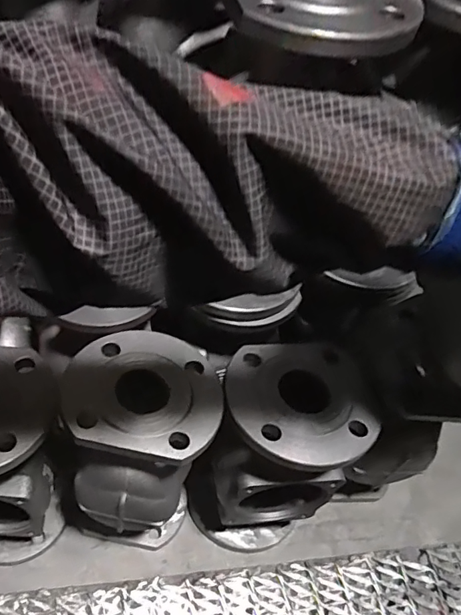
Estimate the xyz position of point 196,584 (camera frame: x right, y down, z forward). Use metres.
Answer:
(-0.033, 0.260, 0.433)

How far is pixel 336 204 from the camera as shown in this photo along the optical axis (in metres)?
0.222

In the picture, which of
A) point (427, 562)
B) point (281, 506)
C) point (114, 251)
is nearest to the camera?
point (114, 251)

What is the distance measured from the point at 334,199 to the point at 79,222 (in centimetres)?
10.1

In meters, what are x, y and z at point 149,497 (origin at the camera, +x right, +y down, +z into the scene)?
(-0.086, 0.200, 0.493)

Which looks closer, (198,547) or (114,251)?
(114,251)

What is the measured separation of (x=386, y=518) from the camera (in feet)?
2.440

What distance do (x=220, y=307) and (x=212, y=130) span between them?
1.181 ft

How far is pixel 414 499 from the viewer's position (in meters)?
0.775

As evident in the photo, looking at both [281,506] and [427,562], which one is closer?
[427,562]

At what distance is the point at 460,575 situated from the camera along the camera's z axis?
0.491 metres

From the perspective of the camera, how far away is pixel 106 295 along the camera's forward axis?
22.4 centimetres

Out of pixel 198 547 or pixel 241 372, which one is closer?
pixel 241 372

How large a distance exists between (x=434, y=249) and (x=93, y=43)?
170 millimetres

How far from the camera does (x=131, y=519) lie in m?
0.519

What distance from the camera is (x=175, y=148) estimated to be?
20.8 centimetres

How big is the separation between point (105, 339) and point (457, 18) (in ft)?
1.251

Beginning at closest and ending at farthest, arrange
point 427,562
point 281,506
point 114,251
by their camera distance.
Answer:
point 114,251, point 427,562, point 281,506

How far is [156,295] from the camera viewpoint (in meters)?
0.237

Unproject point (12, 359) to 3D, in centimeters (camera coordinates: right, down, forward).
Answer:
(-22.2, 5.3, 47.6)

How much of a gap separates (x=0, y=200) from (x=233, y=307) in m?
0.397

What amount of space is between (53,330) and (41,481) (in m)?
0.190

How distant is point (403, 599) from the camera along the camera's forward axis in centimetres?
46.9
